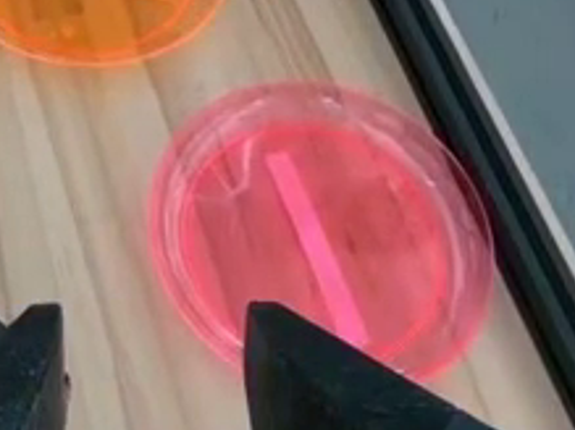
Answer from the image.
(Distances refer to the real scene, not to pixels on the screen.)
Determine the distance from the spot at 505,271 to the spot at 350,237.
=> ~7.3cm
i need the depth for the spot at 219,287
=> ~39.0cm
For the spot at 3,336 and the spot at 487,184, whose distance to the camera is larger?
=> the spot at 487,184
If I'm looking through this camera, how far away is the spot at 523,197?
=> ~43.6cm
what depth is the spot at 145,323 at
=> ~37.4cm
